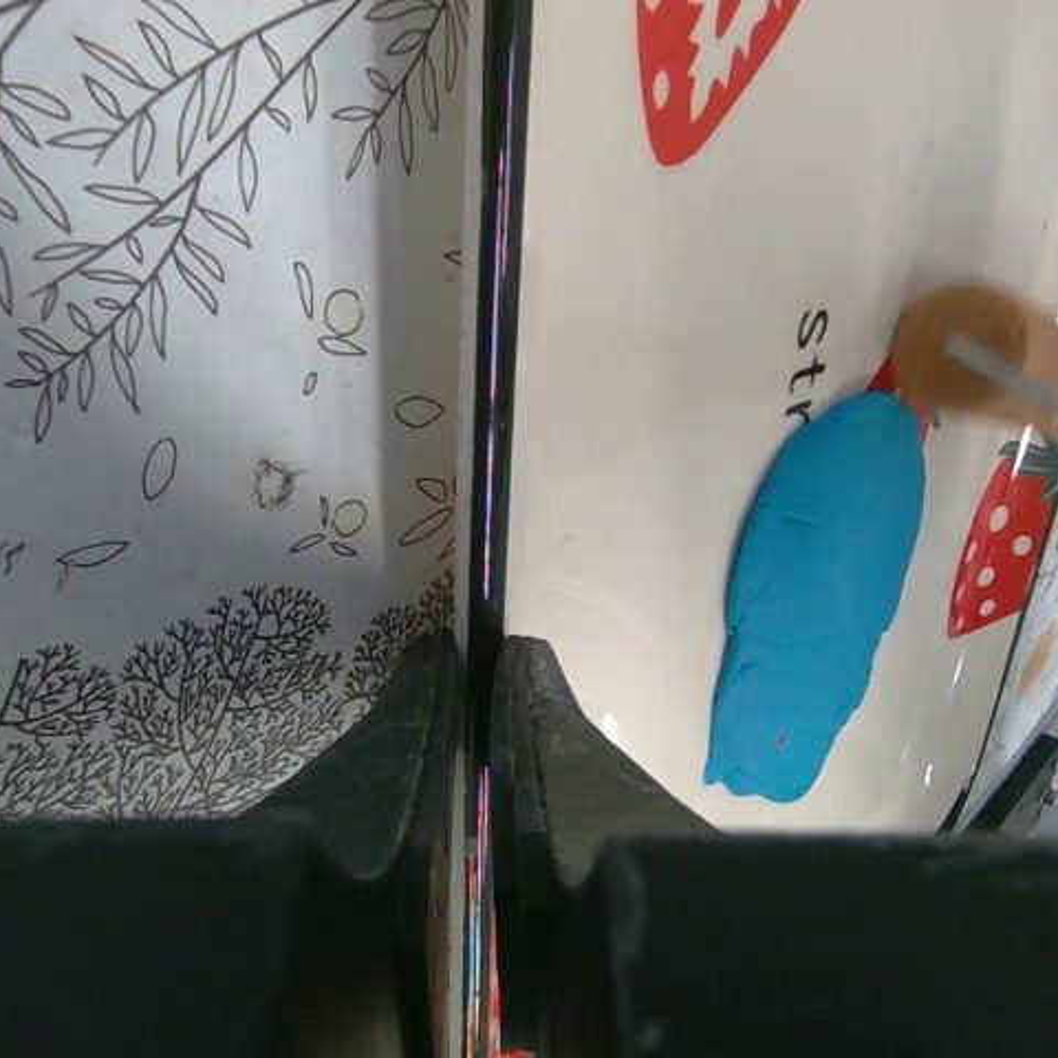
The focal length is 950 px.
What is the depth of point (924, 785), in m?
0.379
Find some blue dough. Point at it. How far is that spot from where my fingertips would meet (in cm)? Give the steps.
Where the fingertips would meet: at (484, 658), depth ~ 14.9 cm
Blue dough: at (834, 523), depth ~ 22.9 cm
Forward = object depth - fingertip depth = 22.9 - 14.9 = 8.0 cm
Right of the fingertips ~ 8.3 cm
Down from the fingertips ~ -2.2 cm
Total distance = sqrt(forward**2 + right**2 + down**2) = sqrt(8.0**2 + 8.3**2 + (-2.2)**2) = 11.7 cm
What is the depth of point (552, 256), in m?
0.140
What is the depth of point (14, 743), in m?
0.110
